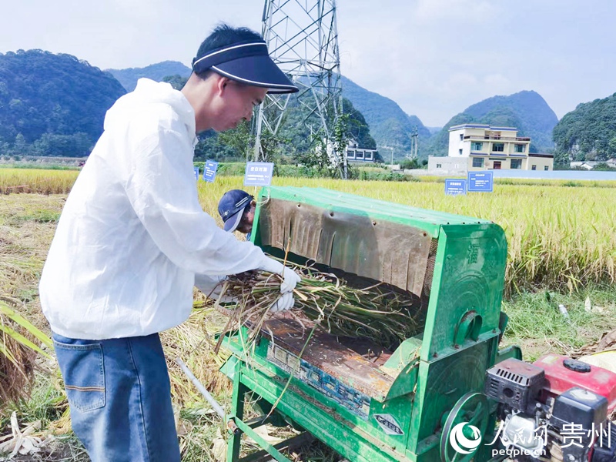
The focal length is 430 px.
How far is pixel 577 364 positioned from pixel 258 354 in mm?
1283

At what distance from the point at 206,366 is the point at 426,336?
1815mm

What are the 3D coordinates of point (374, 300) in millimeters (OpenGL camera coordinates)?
(289, -303, -1886)

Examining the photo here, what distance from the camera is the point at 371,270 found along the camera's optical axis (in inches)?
69.2

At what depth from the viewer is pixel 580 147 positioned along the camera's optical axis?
7212 cm

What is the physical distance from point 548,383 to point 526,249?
329 cm

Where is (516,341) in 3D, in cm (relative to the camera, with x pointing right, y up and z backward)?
(172, -91, -359)

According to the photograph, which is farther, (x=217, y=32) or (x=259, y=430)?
(x=259, y=430)

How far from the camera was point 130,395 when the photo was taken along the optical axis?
47.9 inches

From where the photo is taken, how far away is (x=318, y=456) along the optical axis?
2.28 metres

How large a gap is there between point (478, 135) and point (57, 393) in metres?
62.9

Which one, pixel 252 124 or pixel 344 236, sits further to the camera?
pixel 252 124

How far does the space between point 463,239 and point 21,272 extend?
95.7 inches

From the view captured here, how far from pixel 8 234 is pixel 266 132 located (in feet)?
39.8

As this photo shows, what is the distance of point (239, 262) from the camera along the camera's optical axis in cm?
124

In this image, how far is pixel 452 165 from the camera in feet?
169

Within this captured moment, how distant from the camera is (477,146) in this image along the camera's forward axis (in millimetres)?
58125

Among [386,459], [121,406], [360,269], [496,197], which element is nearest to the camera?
[121,406]

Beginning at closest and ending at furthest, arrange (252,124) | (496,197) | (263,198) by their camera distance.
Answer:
(263,198), (496,197), (252,124)

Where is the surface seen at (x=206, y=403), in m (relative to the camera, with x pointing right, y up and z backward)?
(-0.60, -1.02, -2.58)

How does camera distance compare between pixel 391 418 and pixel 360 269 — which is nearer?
pixel 391 418

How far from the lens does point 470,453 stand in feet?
5.16

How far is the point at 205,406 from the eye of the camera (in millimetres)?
2549
